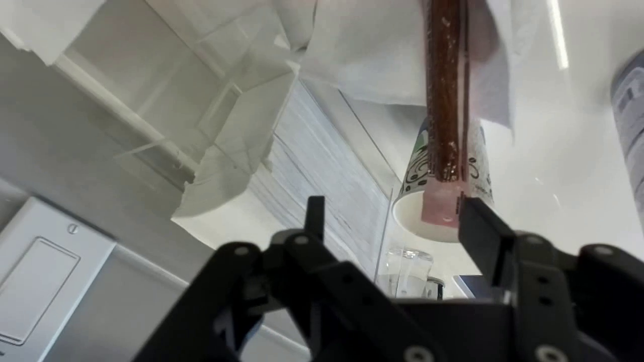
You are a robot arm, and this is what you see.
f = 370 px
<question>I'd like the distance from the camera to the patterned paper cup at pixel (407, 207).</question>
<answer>0.319 m</answer>
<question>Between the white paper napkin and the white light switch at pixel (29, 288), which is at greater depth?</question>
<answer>the white light switch</answer>
